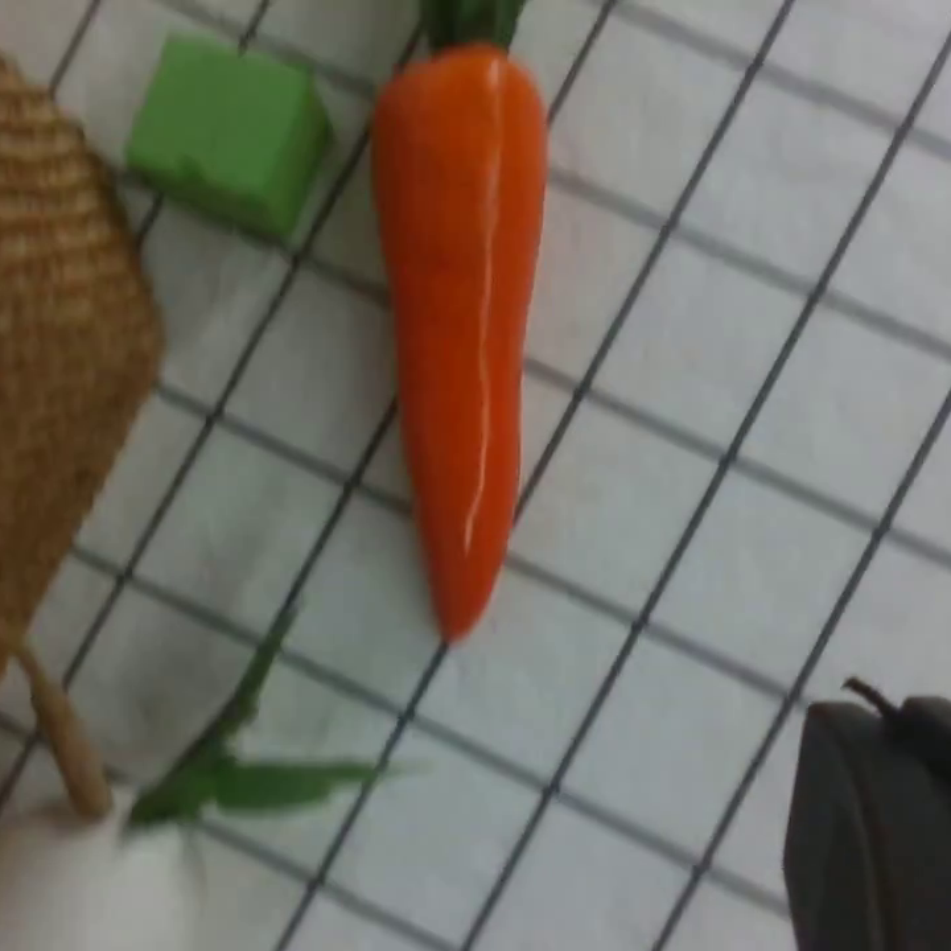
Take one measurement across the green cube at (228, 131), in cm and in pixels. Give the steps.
Physical size ≈ 4.6 cm
Edges: (145, 100), (317, 166)
Apparent size = sqrt((317 - 145)^2 + (166 - 100)^2) = 184 px
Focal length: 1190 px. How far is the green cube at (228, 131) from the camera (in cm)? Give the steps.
Distance from the camera = focal length * physical size / apparent size = 1190 * 4.6 / 184 = 29.8 cm
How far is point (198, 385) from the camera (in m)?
0.318
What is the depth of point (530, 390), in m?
0.310
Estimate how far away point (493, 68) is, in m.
0.279
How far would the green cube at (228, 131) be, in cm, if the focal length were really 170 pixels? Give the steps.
Distance from the camera = focal length * physical size / apparent size = 170 * 4.6 / 184 = 4.2 cm
